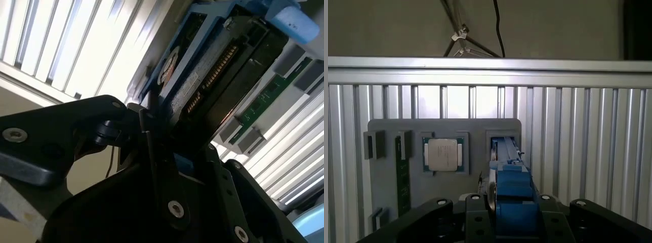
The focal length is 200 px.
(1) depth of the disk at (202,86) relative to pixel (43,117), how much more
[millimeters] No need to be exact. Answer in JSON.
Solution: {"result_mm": 28}
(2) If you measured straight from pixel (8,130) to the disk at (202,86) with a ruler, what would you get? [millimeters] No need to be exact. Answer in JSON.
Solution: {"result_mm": 87}
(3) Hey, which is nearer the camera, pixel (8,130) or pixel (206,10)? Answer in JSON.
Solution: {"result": "pixel (8,130)"}
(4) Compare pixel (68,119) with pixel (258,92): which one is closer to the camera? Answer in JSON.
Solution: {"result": "pixel (68,119)"}
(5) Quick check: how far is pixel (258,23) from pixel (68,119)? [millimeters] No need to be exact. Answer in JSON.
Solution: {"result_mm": 94}
